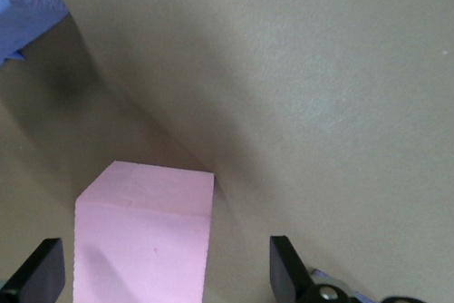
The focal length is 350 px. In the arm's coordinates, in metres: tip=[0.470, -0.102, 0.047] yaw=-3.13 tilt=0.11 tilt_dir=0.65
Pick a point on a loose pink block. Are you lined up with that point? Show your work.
Loose pink block: pixel (144, 250)
Spot straight below the gripper: (167, 242)
Error right in the picture: about -0.009 m
Error up in the picture: about 0.001 m
Picture right, in the arm's axes = (cos(yaw), sin(yaw)) = (cos(-3.13), sin(-3.13)) = (-1.000, -0.012)
Picture up, in the arm's axes = (-sin(yaw), cos(yaw)) = (0.012, -1.000)
Move = error right * picture right + error up * picture up = -0.009 * (-1.000, -0.012) + 0.001 * (0.012, -1.000) = (0.009, -0.001) m
Goal = tip + move = (0.470, -0.102) + (0.009, -0.001) = (0.479, -0.103) m
Distance to move = sqrt(0.009^2 + (-0.001)^2) = 0.009 m
Lined up (within 0.02 m)? 0.009 < 0.02, so yes
